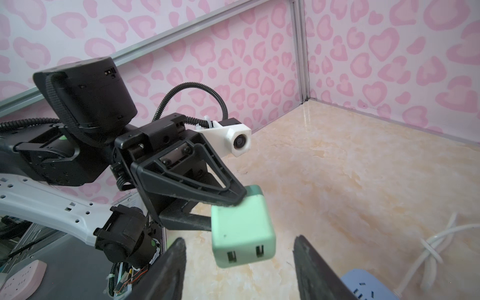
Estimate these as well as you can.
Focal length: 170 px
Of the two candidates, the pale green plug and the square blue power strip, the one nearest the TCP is the pale green plug.
